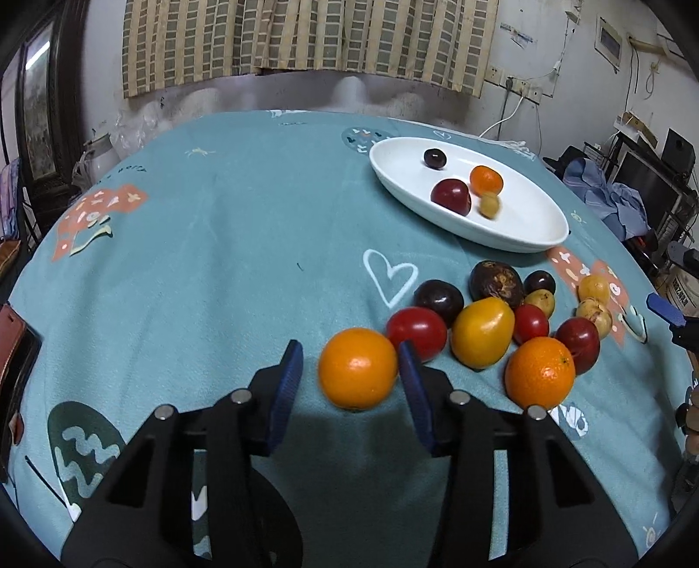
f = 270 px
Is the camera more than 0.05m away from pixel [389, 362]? Yes
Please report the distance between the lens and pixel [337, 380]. Its depth is about 0.108m.
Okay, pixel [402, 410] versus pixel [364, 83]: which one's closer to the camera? The nearer one is pixel [402, 410].
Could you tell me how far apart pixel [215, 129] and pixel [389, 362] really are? Just about 0.501m.
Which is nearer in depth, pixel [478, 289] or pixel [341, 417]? It's pixel [341, 417].
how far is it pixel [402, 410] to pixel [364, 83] Close to 1.085m.
